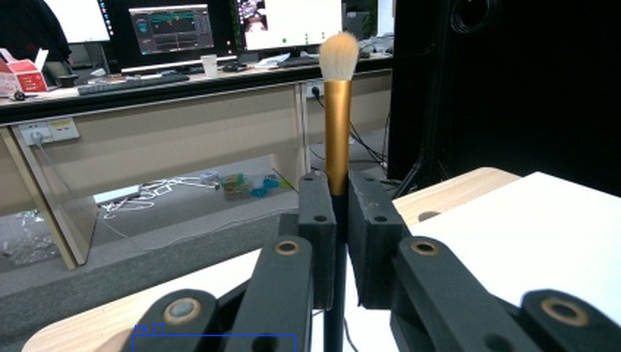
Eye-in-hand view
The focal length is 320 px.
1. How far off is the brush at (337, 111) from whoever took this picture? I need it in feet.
roughly 0.3 ft
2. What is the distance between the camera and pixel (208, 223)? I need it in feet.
roughly 5.8 ft
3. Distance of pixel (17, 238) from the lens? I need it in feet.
roughly 5.7 ft
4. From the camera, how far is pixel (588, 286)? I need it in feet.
roughly 1.1 ft
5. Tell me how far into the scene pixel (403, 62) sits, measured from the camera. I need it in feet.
roughly 4.4 ft
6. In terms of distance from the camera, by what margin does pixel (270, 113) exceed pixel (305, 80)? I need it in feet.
roughly 1.5 ft
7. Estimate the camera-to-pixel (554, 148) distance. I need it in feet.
roughly 3.4 ft
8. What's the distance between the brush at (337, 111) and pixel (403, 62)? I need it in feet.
roughly 4.5 ft
